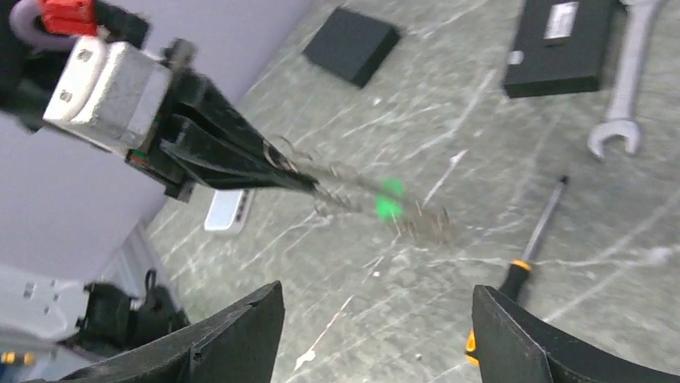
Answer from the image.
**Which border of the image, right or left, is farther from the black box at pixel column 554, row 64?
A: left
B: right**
A: left

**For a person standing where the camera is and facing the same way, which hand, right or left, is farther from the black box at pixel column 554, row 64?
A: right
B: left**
B: left

